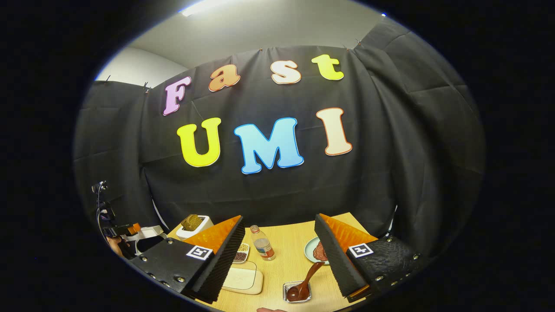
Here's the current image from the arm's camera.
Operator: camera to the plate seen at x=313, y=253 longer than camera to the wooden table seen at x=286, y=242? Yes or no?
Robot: no
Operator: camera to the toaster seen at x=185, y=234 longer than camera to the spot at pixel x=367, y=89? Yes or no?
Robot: no
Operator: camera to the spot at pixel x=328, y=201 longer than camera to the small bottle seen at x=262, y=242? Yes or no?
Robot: yes
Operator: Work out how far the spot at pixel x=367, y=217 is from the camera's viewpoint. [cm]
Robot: About 69.8 centimetres from the camera.
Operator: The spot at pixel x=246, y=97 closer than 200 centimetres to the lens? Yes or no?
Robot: yes
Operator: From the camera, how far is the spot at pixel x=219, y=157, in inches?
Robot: I'd estimate 31.1 inches.
